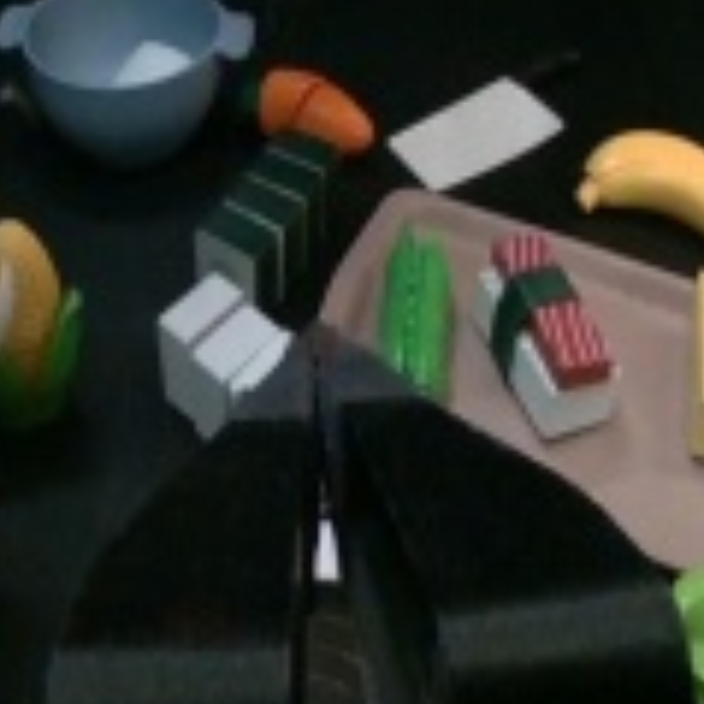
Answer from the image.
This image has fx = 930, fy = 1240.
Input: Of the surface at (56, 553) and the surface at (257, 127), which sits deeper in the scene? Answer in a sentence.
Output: Between the surface at (56, 553) and the surface at (257, 127), the more distant from the lens is the surface at (257, 127).
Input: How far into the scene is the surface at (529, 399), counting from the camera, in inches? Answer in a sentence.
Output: Seen from the camera, the surface at (529, 399) lies at a depth of 15.8 inches.
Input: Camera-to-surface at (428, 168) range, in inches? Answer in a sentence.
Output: From the viewpoint of this photo, the surface at (428, 168) is 20.4 inches away.
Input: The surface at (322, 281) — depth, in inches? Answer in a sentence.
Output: From the viewpoint of this photo, the surface at (322, 281) is 17.9 inches away.
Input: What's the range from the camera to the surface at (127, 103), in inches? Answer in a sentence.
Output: The distance between the lens and the surface at (127, 103) is 18.2 inches.
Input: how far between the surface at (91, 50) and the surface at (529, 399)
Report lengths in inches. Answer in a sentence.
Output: The direct distance between the surface at (91, 50) and the surface at (529, 399) works out to 12.0 inches.
